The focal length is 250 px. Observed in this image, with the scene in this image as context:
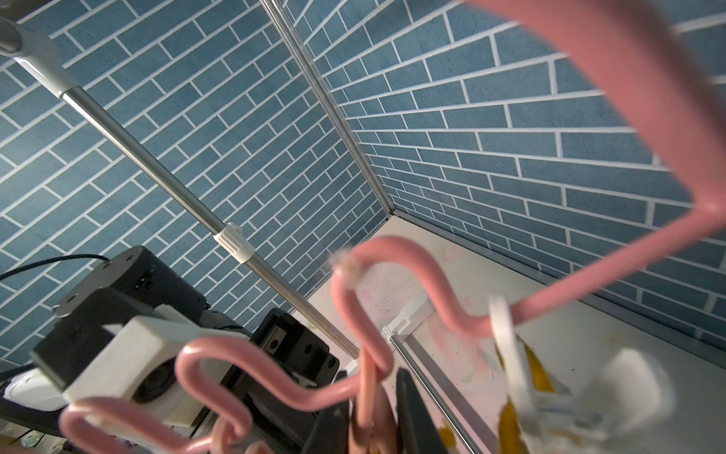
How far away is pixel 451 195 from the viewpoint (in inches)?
23.59

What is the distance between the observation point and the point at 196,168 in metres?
0.664

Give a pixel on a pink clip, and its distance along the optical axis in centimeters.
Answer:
(363, 387), 7.2 centimeters

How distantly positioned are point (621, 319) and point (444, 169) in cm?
37.9

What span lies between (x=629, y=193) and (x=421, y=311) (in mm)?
377

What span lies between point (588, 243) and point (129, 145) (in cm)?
62.2

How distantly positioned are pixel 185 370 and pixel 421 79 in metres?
0.474

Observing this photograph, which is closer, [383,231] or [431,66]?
[431,66]

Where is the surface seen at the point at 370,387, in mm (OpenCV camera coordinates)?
(1, 40, 71)

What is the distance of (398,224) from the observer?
858mm

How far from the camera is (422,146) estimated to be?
55.8cm

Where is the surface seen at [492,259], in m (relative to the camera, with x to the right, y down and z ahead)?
(0.295, 0.053, 0.594)

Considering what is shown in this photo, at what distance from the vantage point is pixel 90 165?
0.572 meters

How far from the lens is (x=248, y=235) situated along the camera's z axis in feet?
2.536

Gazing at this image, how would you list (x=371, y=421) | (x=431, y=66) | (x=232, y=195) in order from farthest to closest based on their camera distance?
1. (x=232, y=195)
2. (x=431, y=66)
3. (x=371, y=421)

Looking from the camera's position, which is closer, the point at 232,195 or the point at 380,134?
the point at 380,134

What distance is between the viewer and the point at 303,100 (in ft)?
2.427

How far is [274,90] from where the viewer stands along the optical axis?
69.8 cm
